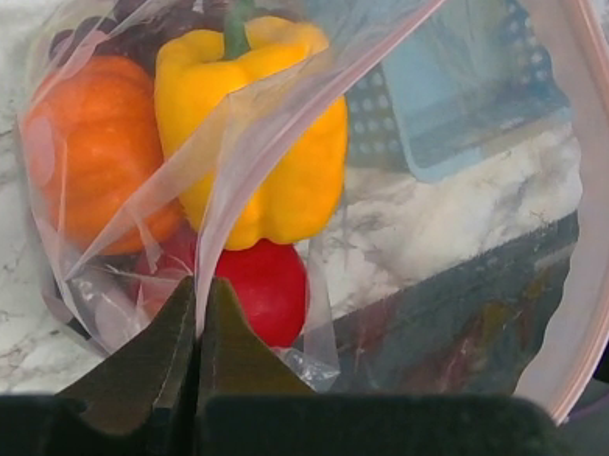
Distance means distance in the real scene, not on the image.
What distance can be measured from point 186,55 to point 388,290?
335mm

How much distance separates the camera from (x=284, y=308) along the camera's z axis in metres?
0.264

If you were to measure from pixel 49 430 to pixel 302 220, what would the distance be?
0.191 m

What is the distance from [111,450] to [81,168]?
191 mm

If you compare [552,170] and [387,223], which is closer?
[387,223]

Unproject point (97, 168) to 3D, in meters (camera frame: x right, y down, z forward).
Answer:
(-0.076, -0.022, 0.216)

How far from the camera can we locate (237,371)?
8.7 centimetres

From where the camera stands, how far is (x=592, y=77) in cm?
14.9

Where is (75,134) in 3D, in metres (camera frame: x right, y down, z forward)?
(-0.084, -0.034, 0.216)

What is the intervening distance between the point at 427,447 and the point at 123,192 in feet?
0.662

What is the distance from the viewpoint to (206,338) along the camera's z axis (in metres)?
0.102

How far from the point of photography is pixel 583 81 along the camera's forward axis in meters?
0.152

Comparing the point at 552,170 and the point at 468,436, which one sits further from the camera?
the point at 552,170

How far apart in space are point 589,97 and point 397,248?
358 mm

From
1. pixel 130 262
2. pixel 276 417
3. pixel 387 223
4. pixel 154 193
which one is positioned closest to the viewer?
pixel 276 417

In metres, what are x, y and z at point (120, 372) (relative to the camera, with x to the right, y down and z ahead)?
(-0.026, 0.021, 0.085)

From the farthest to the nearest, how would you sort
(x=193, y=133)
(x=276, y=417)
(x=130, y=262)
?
(x=130, y=262), (x=193, y=133), (x=276, y=417)

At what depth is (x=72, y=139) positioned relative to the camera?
8.52 inches

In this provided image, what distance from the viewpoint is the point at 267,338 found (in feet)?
0.853

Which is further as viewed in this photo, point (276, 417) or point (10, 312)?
point (10, 312)

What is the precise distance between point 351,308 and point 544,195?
0.242m

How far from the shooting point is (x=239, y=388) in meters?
0.081

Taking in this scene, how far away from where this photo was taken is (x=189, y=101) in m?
0.196
